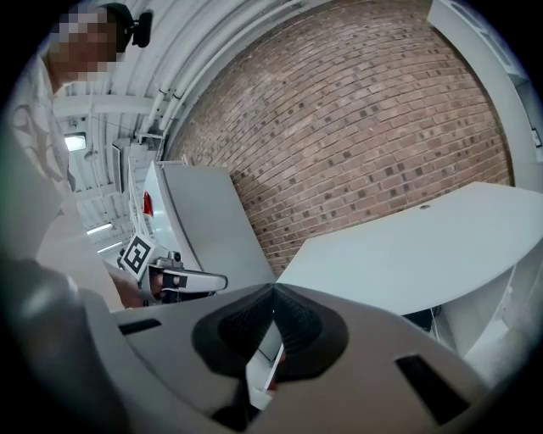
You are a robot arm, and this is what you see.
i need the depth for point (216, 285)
Around 7.2 in.
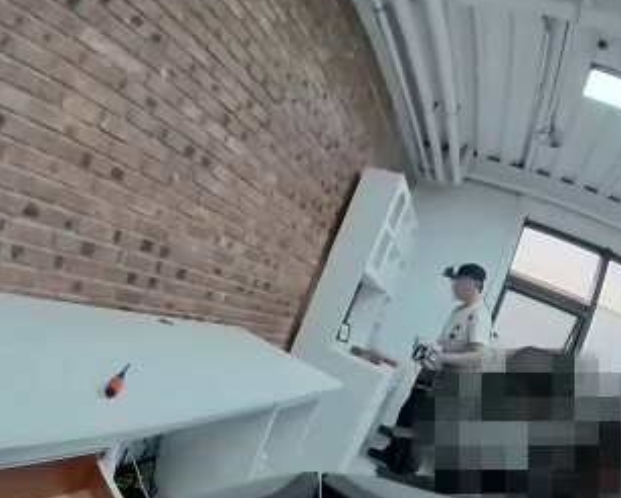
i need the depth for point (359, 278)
Around 71.6 in.
